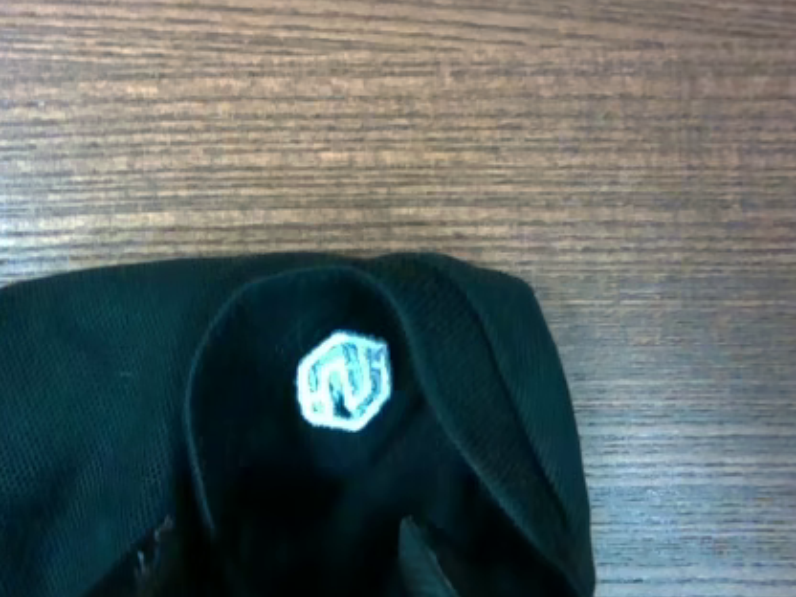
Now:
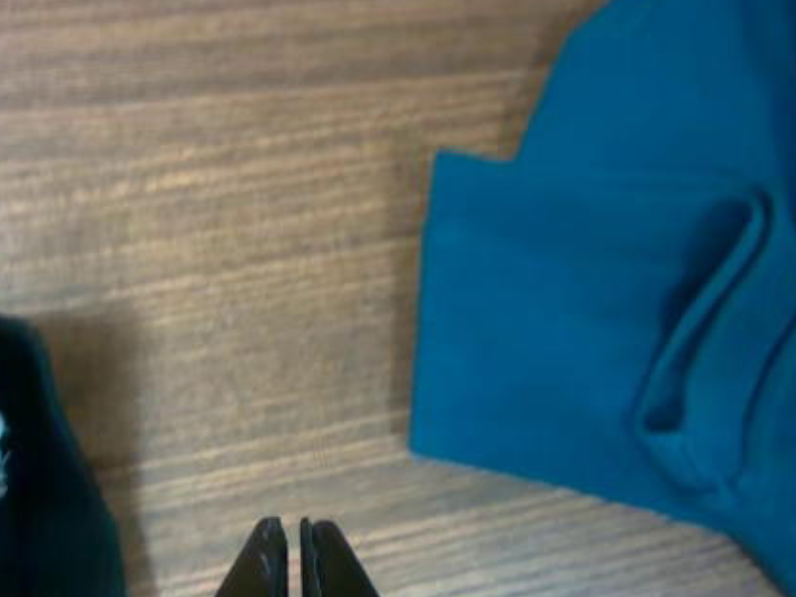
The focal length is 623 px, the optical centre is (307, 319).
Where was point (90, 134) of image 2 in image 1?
[723, 9]
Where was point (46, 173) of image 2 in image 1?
[666, 48]
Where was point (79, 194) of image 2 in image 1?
[702, 81]
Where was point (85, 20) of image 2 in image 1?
out of view
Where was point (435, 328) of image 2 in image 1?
out of view
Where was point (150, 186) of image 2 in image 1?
[788, 87]
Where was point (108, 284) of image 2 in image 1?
[725, 199]
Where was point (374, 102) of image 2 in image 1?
out of view
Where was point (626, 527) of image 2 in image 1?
out of view
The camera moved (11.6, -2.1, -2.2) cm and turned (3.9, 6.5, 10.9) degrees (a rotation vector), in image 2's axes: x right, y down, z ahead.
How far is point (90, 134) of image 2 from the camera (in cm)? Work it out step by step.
Match in image 1: (723, 9)
Lens distortion: small
Without the rotation = (723, 9) rotated by (-3.9, -6.5, -10.9) degrees = (562, 17)
Parallax in x = 562 - 90 = 472 px
Pixels from centre = 562 - 307 = 255 px
Depth = (focal length · move right - pixels from centre · move ahead) / parallax = (623 · 11.6 - 255 · (-2.2)) / 472 = (7226.8 - (-561)) / 472 = 7787.8 / 472 = 16.5 cm
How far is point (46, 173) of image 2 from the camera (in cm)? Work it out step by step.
Match in image 1: (666, 48)
Lens distortion: small
Without the rotation = (666, 48) rotated by (-3.9, -6.5, -10.9) degrees = (521, 58)
Parallax in x = 521 - 46 = 475 px
Pixels from centre = 521 - 307 = 214 px
Depth = (focal length · move right - pixels from centre · move ahead) / parallax = (623 · 11.6 - 214 · (-2.2)) / 475 = (7226.8 - (-470.8)) / 475 = 7697.6 / 475 = 16.2 cm
